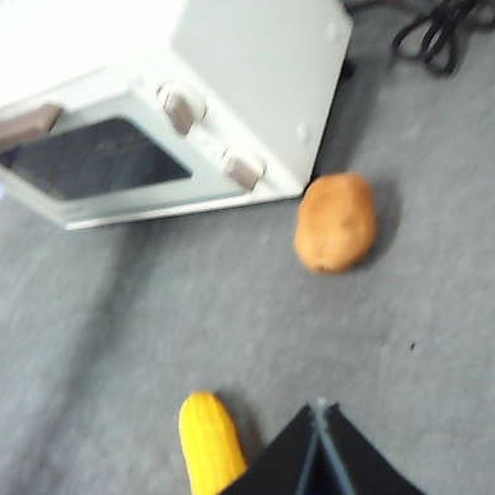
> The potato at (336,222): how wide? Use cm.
6.4
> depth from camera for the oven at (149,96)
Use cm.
43.4
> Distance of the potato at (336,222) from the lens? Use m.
0.441
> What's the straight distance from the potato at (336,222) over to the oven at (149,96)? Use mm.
168
